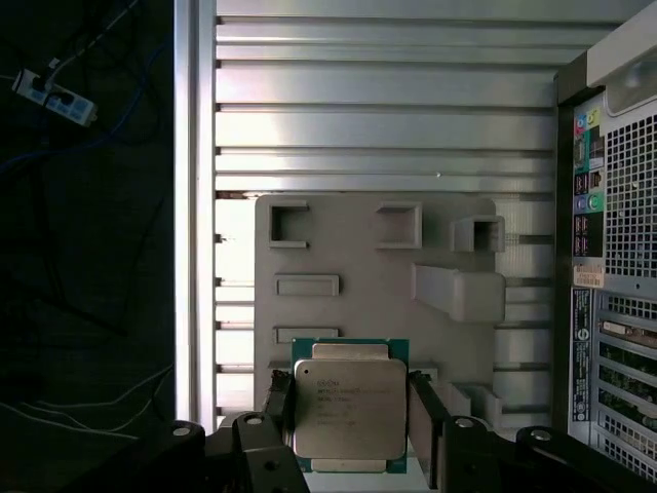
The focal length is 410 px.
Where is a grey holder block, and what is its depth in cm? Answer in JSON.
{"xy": [470, 297], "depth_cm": 22.6}
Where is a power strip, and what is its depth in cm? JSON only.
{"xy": [80, 110], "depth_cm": 116.6}
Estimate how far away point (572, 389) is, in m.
0.357
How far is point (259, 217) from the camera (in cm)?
36.1
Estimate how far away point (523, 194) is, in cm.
37.1
